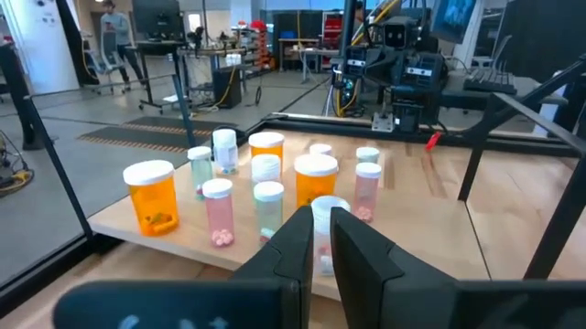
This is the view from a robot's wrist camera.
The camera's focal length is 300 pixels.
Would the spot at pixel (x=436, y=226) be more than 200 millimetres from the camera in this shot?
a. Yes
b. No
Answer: a
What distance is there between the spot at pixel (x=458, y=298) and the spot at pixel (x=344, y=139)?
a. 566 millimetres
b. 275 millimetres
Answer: a
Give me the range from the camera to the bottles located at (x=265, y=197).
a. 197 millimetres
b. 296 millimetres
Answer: b
